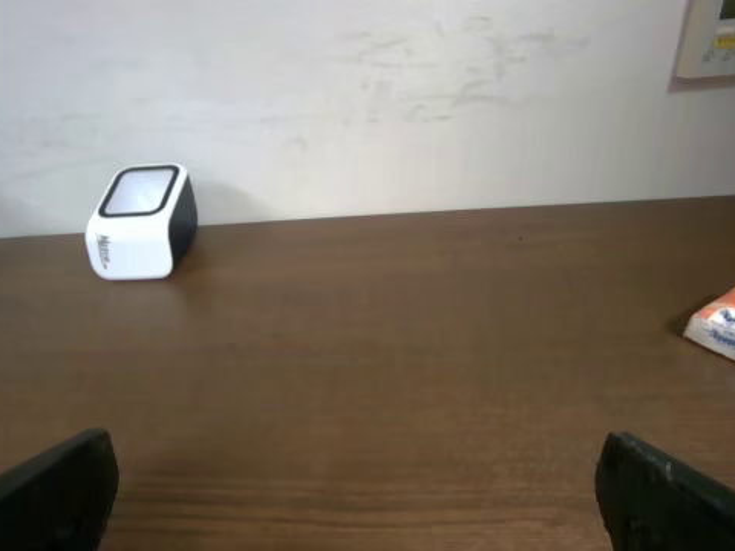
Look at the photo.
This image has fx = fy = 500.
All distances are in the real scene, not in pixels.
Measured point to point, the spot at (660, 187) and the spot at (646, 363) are 0.35 metres apart.
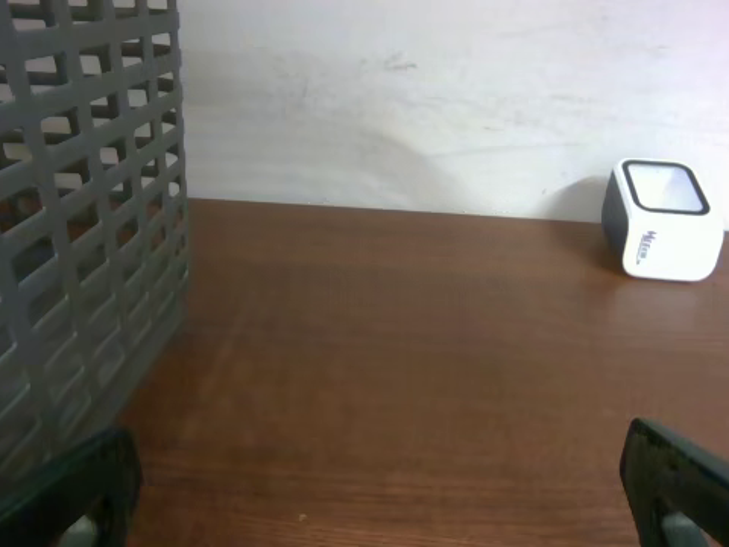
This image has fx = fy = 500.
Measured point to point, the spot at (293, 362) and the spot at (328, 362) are 0.03 metres apart.
